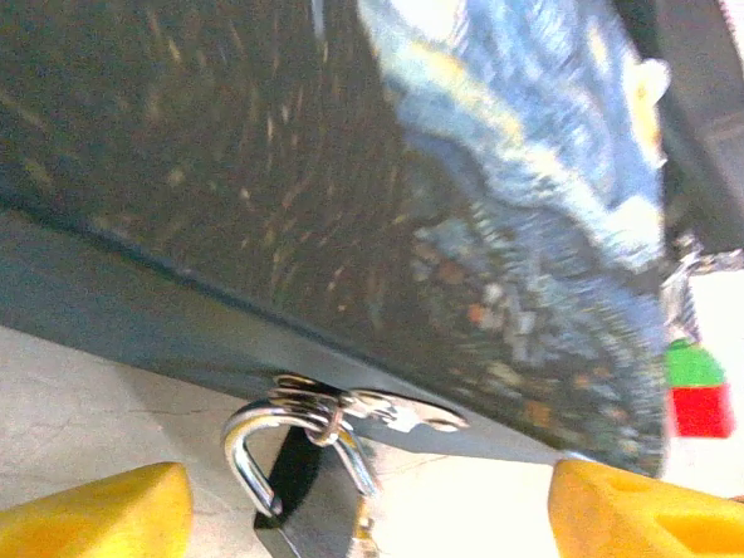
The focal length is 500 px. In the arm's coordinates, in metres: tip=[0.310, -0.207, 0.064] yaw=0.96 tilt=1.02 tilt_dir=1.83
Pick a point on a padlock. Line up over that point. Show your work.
Padlock: at (303, 528)
Going straight down, the gripper lands at: (290, 481)
Error right in the image ≈ 0.002 m
Error up in the image ≈ -0.010 m
Image right, in the arm's axes = (cos(yaw), sin(yaw)) = (cos(0.96), sin(0.96)) = (0.574, 0.819)
Image up, in the arm's axes = (-sin(yaw), cos(yaw)) = (-0.819, 0.574)
Move = error right · image right + error up · image up = 0.002 · (0.574, 0.819) + (-0.010) · (-0.819, 0.574) = (0.009, -0.004) m
Target = tip + move = (0.310, -0.207) + (0.009, -0.004) = (0.319, -0.211) m
Length of the move = √(0.009² + (-0.004)²) = 0.010 m
Lined up before the move (within 0.02 m)? 0.010 < 0.02, so yes
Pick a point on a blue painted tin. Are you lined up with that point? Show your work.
Blue painted tin: at (284, 151)
Going straight down, the gripper lands at: (290, 481)
Error right in the image ≈ -0.044 m
Error up in the image ≈ 0.039 m
Image right, in the arm's axes = (cos(yaw), sin(yaw)) = (cos(0.96), sin(0.96)) = (0.574, 0.819)
Image up, in the arm's axes = (-sin(yaw), cos(yaw)) = (-0.819, 0.574)
Move = error right · image right + error up · image up = -0.044 · (0.574, 0.819) + 0.039 · (-0.819, 0.574) = (-0.057, -0.014) m
Target = tip + move = (0.310, -0.207) + (-0.057, -0.014) = (0.253, -0.221) m
Length of the move = √((-0.057)² + (-0.014)²) = 0.059 m
Lined up (within 0.02 m)? 0.059 ≥ 0.02, so no
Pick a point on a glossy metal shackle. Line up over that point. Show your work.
Glossy metal shackle: at (238, 449)
Going straight down, the gripper lands at: (290, 481)
Error right in the image ≈ -0.018 m
Error up in the image ≈ 0.007 m
Image right, in the arm's axes = (cos(yaw), sin(yaw)) = (cos(0.96), sin(0.96)) = (0.574, 0.819)
Image up, in the arm's axes = (-sin(yaw), cos(yaw)) = (-0.819, 0.574)
Move = error right · image right + error up · image up = -0.018 · (0.574, 0.819) + 0.007 · (-0.819, 0.574) = (-0.016, -0.011) m
Target = tip + move = (0.310, -0.207) + (-0.016, -0.011) = (0.294, -0.218) m
Length of the move = √((-0.016)² + (-0.011)²) = 0.019 m
Lined up before the move (within 0.02 m)? 0.019 < 0.02, so yes
